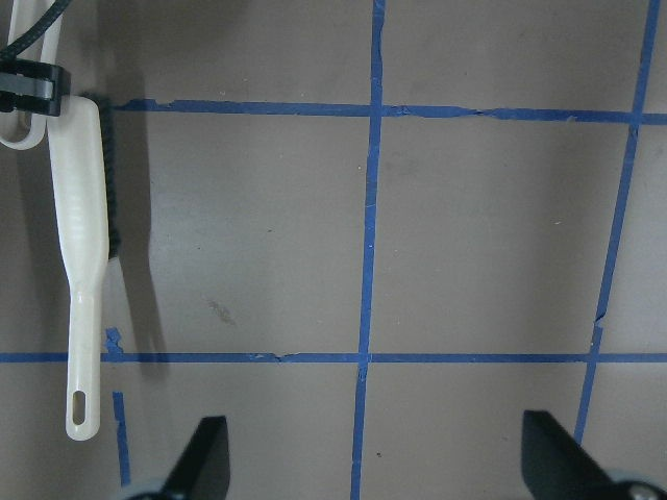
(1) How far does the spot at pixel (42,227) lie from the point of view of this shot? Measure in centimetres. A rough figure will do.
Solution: about 44 cm
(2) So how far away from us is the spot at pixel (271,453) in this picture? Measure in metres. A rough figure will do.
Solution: about 0.51 m
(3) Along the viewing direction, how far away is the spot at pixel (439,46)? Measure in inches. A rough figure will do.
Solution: about 16 in
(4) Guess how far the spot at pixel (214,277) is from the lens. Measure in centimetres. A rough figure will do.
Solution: about 46 cm
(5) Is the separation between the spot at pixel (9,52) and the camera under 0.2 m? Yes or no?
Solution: no
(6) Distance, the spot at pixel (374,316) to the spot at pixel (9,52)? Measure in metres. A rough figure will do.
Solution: about 0.36 m
